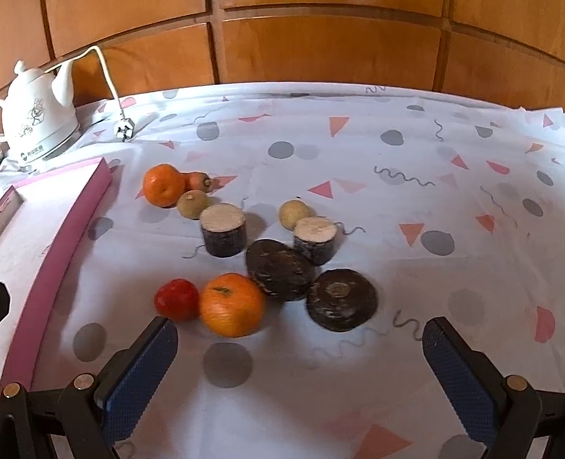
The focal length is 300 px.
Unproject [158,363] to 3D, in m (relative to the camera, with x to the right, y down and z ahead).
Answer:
(-0.043, 0.045, 0.089)

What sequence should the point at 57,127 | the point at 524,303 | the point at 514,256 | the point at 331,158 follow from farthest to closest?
the point at 57,127 > the point at 331,158 > the point at 514,256 > the point at 524,303

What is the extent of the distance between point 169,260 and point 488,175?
0.36 meters

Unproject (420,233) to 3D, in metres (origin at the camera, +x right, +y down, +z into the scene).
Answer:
(0.116, 0.003, 0.234)

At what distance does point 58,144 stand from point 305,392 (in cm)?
53.8

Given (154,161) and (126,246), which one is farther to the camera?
(154,161)

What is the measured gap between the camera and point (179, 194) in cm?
26.9

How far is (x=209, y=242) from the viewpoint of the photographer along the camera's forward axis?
0.22 metres

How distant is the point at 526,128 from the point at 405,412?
0.51 metres

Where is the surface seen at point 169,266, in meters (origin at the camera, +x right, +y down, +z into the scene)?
(-0.087, 0.028, 0.219)

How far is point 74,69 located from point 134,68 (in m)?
0.16

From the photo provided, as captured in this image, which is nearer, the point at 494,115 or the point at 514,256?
the point at 514,256

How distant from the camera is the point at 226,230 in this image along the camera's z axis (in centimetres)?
21.3

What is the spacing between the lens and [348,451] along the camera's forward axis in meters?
0.12

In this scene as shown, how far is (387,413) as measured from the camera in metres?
0.13

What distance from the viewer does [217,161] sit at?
0.33m

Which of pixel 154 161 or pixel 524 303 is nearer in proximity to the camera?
pixel 524 303

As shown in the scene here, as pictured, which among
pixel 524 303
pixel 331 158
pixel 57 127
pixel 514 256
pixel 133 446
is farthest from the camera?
pixel 57 127

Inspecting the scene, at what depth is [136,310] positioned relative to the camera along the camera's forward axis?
188mm

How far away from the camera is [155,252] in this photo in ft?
0.75

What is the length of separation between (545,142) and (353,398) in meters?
0.47

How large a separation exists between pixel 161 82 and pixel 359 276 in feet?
1.63

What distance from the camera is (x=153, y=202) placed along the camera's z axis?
0.26 metres
